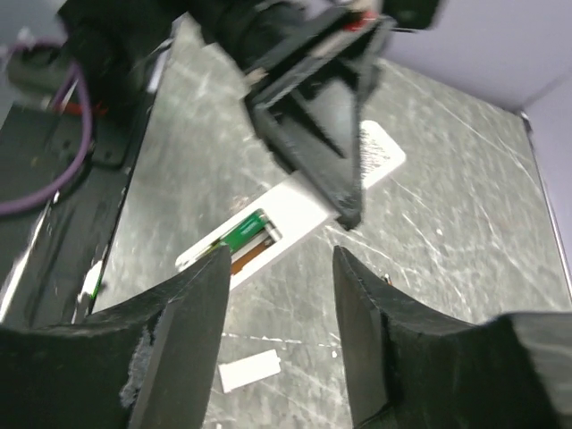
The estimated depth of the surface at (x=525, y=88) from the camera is 746 millimetres.
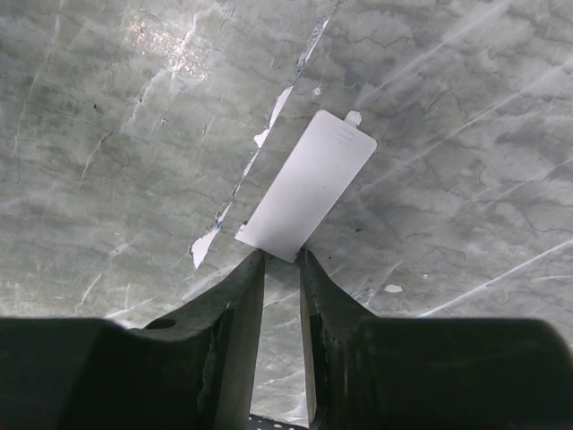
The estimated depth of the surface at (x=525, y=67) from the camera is 108 millimetres.
